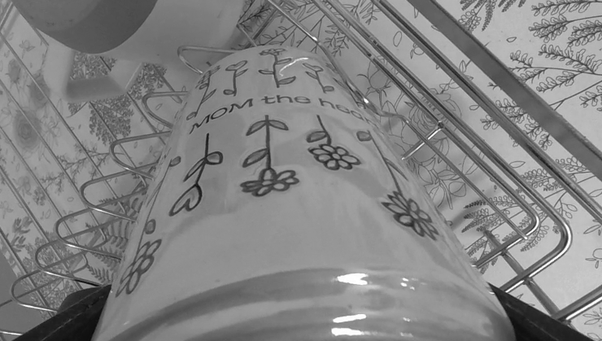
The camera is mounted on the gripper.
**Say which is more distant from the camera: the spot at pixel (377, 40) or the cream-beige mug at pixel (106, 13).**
spot at pixel (377, 40)

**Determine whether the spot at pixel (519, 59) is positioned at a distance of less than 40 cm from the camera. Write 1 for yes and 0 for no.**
1

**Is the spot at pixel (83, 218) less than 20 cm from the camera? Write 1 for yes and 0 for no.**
0

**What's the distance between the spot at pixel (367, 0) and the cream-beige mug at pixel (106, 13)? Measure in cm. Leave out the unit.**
14.0

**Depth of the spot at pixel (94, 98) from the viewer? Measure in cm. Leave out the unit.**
20.1

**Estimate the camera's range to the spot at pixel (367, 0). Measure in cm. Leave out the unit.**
20.7

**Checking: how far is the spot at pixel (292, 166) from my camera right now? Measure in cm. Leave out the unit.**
7.4

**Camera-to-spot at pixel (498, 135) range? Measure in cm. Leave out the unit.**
19.0

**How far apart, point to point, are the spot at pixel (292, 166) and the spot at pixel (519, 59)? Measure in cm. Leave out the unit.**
16.7

